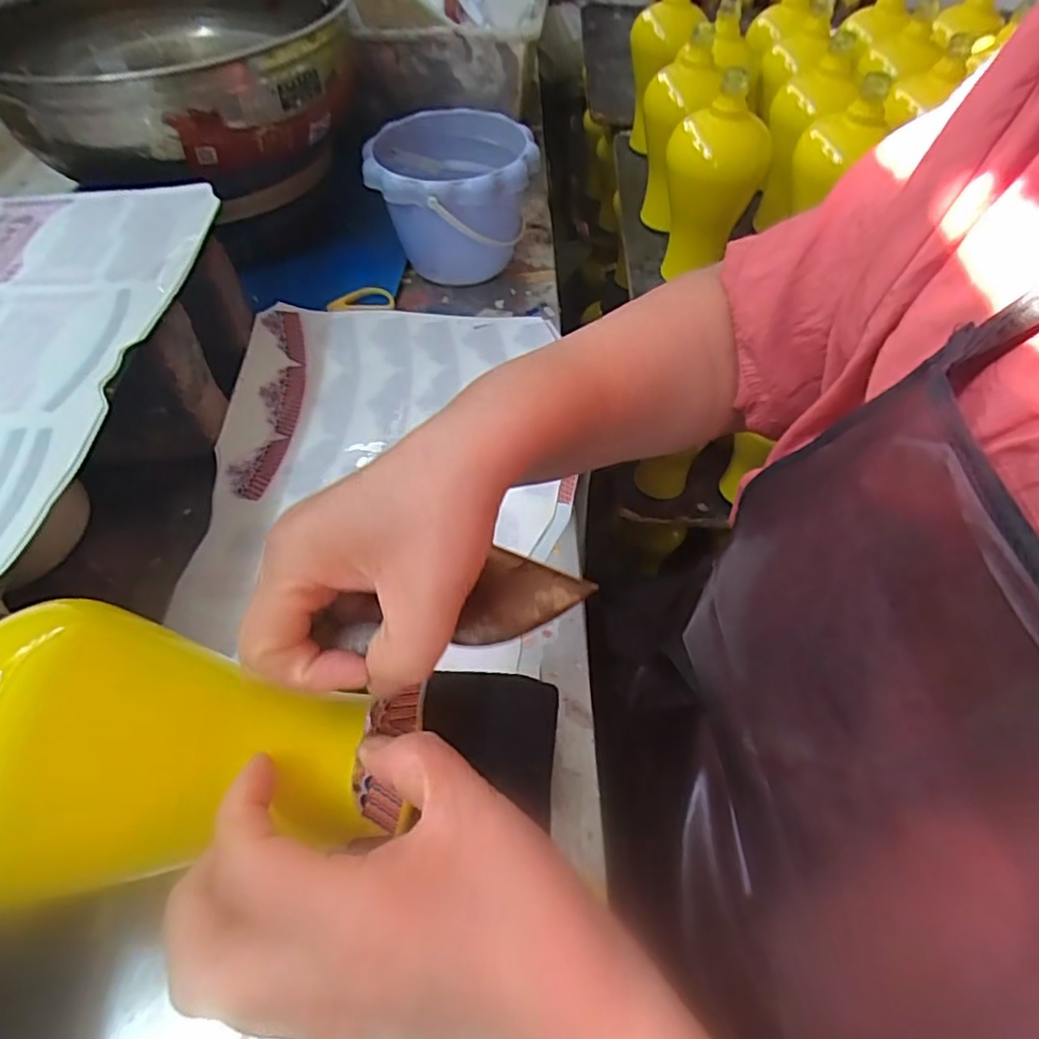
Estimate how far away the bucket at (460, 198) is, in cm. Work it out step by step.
Edges: (361, 168), (538, 168)
Actual size ≈ 17.4 cm
Apparent size = 538 - 361 = 177 px
Focal length ≈ 630 px
Distance = focal length * actual size / apparent size = 630 * 17.4 / 177 = 61.9 cm
